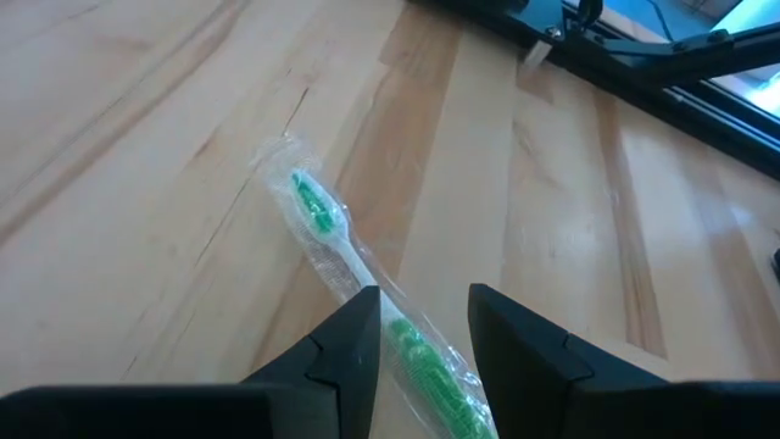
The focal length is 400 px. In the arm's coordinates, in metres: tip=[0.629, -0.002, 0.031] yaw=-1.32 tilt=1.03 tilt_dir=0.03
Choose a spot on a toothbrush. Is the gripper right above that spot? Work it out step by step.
Toothbrush: pixel (432, 378)
Where the gripper would land: (392, 330)
Offset right in the image ≈ 0.014 m
Offset up in the image ≈ -0.015 m
Image right, in the arm's axes = (cos(yaw), sin(yaw)) = (cos(-1.32), sin(-1.32)) = (0.248, -0.969)
Image up, in the arm's axes = (-sin(yaw), cos(yaw)) = (0.969, 0.248)
Move = offset right × image right + offset up × image up = 0.014 × (0.248, -0.969) + (-0.015) × (0.969, 0.248) = (-0.011, -0.017) m
Target = tip + move = (0.629, -0.002) + (-0.011, -0.017) = (0.618, -0.019) m
Length of the move = √((-0.011)² + (-0.017)²) = 0.02025 m
Lined up (within 0.02 m)? 0.02025 ≥ 0.02, so no
